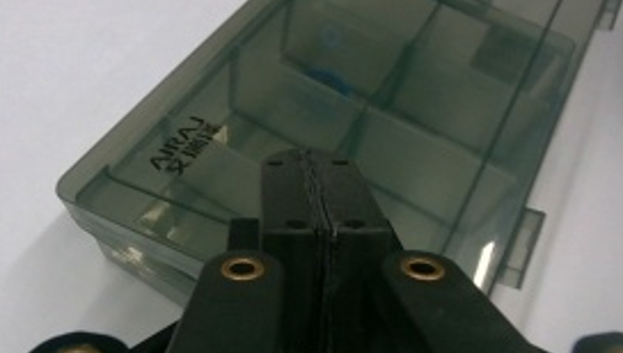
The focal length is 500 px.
- depth from camera for the surface at [461, 333]
(Unit: metres) Digits only.
= 0.065
- depth from camera for the surface at [191, 99]
(Unit: metres) Digits only.
= 0.201
- depth from camera for the surface at [5, 218]
(Unit: metres) Digits only.
= 0.196
- depth from camera for the surface at [285, 184]
(Unit: metres) Digits only.
= 0.103
- depth from camera for the surface at [186, 35]
(Unit: metres) Digits only.
= 0.275
- depth from camera for the surface at [175, 30]
(Unit: metres) Digits only.
= 0.276
- If I drew a straight line from the surface at [5, 218] to the surface at [186, 35], how long would it be? (Unit: metres) Digits only.
= 0.136
